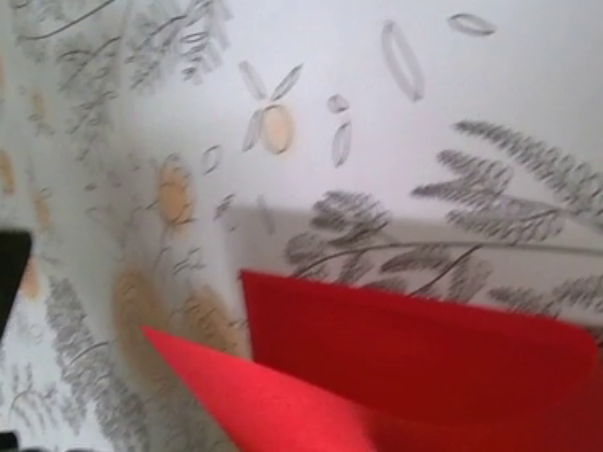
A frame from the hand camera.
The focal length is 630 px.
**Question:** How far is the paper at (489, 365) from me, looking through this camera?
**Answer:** Roughly 10 cm.

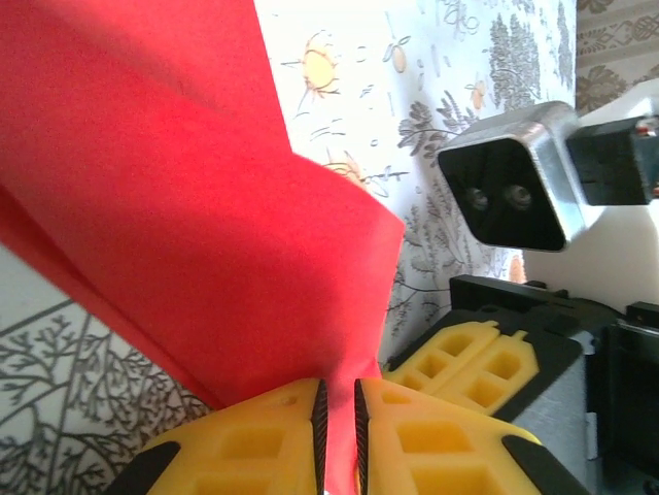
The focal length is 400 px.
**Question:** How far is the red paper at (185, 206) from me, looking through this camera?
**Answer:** Roughly 7 cm.

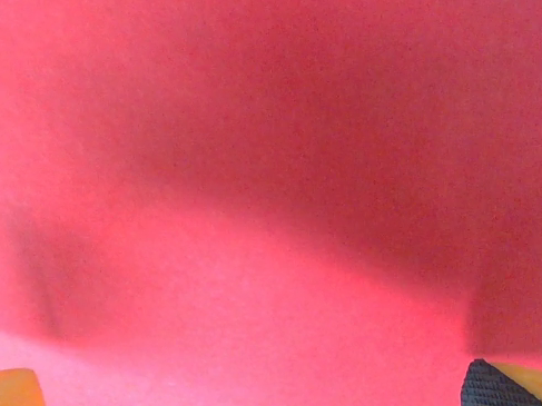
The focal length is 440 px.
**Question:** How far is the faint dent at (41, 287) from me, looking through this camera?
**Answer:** Roughly 10 cm.

